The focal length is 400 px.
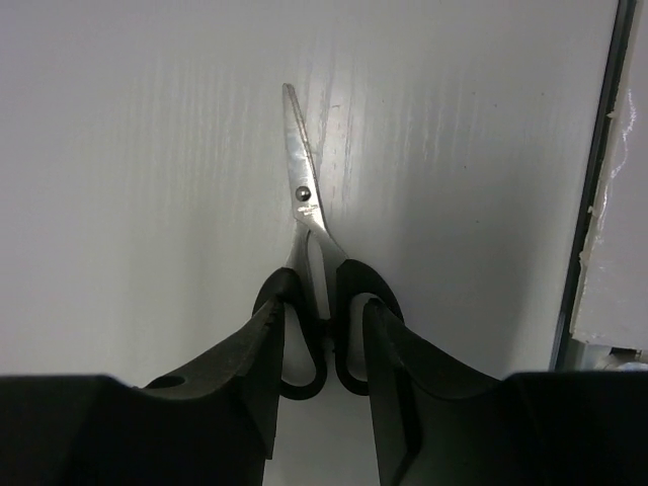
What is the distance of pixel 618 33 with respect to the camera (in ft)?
0.408

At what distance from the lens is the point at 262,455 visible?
97mm

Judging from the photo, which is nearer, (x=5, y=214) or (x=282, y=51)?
(x=282, y=51)

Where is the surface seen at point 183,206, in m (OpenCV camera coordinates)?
(-0.056, -0.015, 0.153)

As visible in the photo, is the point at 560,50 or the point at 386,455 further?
the point at 560,50

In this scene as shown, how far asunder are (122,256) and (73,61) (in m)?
0.077

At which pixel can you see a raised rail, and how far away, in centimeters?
(592, 182), 13.3 centimeters

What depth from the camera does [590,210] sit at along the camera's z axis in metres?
0.131

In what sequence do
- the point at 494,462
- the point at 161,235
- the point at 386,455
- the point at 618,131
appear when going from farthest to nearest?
the point at 161,235 → the point at 618,131 → the point at 386,455 → the point at 494,462

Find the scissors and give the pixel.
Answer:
[302,192]

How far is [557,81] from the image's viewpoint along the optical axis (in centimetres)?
13.1

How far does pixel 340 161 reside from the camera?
0.143 metres

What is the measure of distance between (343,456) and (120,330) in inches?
4.12

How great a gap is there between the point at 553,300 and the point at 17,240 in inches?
8.35

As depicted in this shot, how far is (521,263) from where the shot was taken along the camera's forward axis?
0.461ft

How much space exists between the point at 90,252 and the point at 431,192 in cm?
13.6

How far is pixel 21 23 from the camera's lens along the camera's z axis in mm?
151

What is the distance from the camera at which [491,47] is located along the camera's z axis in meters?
0.132

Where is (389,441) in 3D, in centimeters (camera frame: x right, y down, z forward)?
(1.4, 4.5, 9.0)
